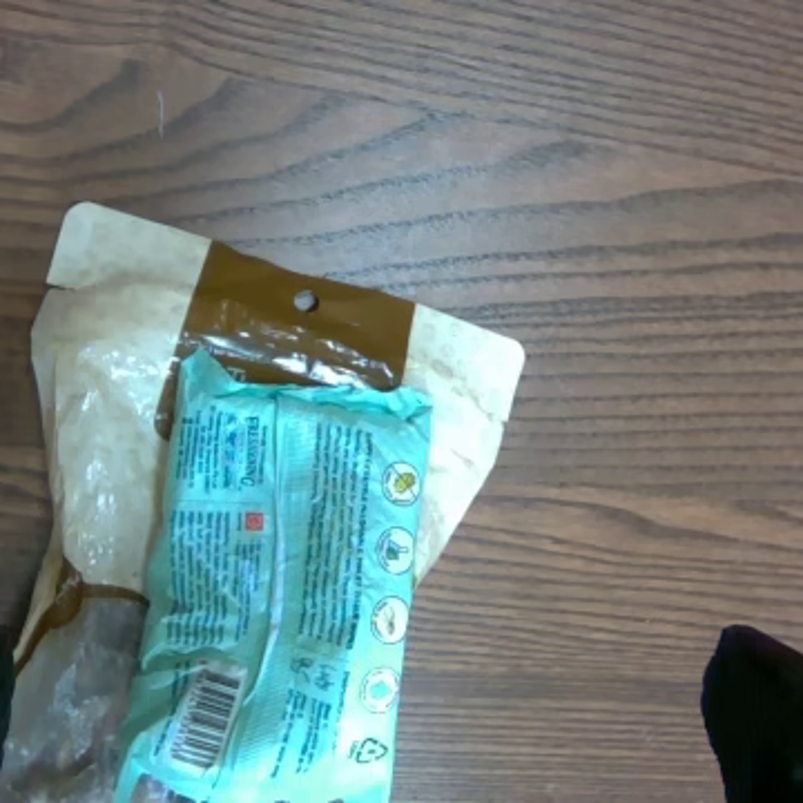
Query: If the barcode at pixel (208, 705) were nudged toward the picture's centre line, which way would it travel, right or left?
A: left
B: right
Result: B
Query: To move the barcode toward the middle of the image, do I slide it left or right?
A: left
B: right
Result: B
